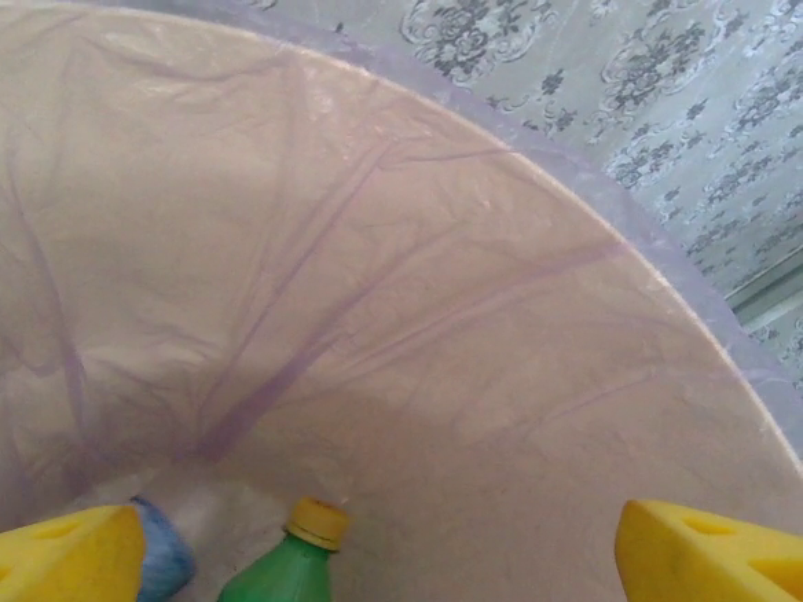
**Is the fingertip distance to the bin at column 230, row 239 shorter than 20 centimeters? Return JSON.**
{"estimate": true}

